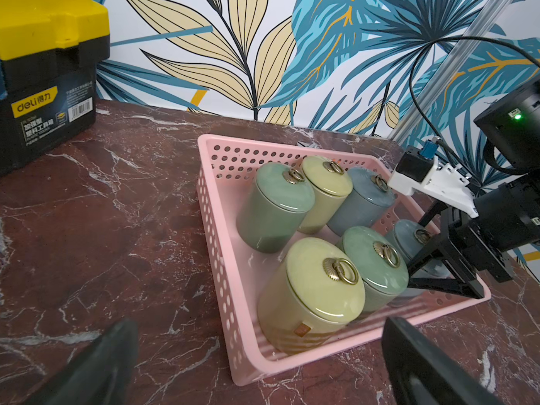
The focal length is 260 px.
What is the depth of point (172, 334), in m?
0.244
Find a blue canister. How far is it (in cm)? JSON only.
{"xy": [366, 204], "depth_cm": 37.7}
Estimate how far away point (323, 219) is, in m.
0.382
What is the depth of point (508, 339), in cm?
40.2
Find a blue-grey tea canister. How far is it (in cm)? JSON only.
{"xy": [407, 236], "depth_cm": 33.1}
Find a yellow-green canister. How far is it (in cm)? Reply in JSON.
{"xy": [312, 299], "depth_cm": 21.9}
